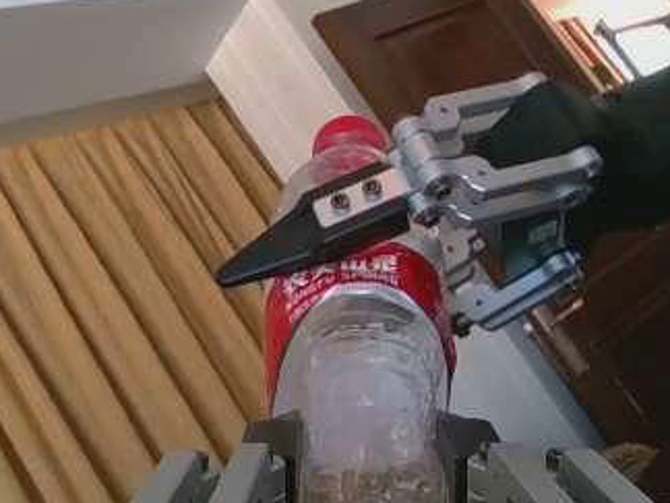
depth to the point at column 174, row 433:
2516 millimetres
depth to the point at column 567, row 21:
2726 millimetres
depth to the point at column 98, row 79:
2524 millimetres
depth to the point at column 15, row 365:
2377 millimetres
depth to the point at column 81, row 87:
2508 millimetres
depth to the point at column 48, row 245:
2629 millimetres
